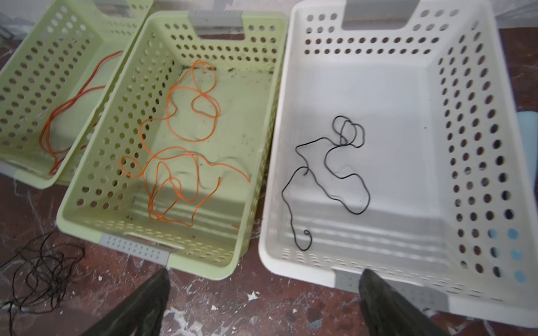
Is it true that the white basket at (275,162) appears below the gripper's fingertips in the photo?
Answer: No.
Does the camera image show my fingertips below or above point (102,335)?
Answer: The fingertips appear above point (102,335) in the camera image.
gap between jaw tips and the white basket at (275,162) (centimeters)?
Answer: It's 10.7 centimeters.
